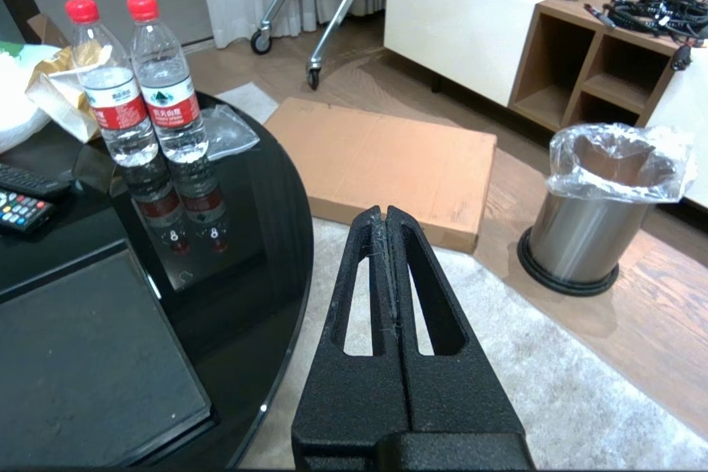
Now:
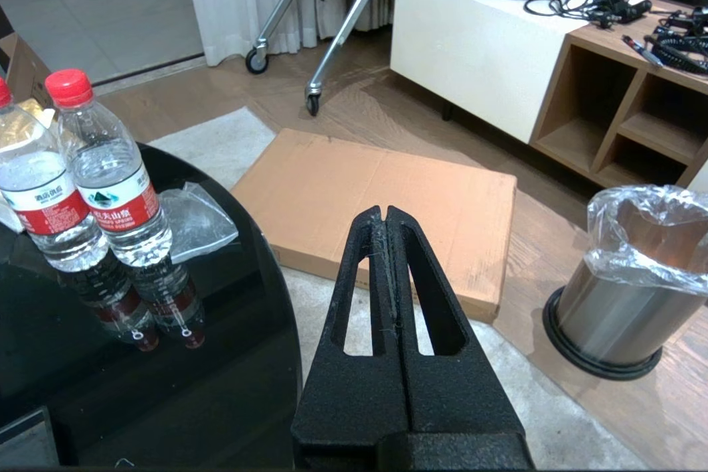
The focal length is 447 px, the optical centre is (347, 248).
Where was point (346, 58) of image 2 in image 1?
[343, 40]
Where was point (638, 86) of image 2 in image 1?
[596, 47]
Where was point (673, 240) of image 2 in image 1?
[623, 171]
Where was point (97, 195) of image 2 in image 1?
[158, 94]
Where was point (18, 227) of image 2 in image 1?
[85, 137]
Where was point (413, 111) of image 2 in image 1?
[406, 85]
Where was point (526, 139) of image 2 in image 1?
[505, 102]
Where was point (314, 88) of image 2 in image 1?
[314, 63]
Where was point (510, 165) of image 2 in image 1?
[492, 128]
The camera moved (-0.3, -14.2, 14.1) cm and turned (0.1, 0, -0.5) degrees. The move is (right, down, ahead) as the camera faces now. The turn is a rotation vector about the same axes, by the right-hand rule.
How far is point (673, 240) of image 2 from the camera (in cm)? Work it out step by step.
Same point in image 1: (623, 171)
Lens distortion: small
Without the rotation = (623, 171) rotated by (-0.1, 0, 0.5) degrees = (624, 174)
Shift in y = 174 − 240 = -66 px
Pixels from centre = 174 − 248 = -74 px
Depth = (focal length × move down − pixels from centre × move ahead) / shift = (447 × (-14.2) − (-74) × 14.1) / (-66) = (-6347.4 − (-1043.4)) / (-66) = -5304 / (-66) = 80.4 cm
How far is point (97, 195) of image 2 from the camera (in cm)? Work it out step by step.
Same point in image 1: (158, 94)
Lens distortion: small
Without the rotation = (158, 94) rotated by (-0.1, 0, 0.5) degrees = (159, 93)
Shift in y = 93 − 195 = -102 px
Pixels from centre = 93 − 248 = -155 px
Depth = (focal length × move down − pixels from centre × move ahead) / shift = (447 × (-14.2) − (-155) × 14.1) / (-102) = (-6347.4 − (-2185.5)) / (-102) = -4161.9 / (-102) = 40.8 cm
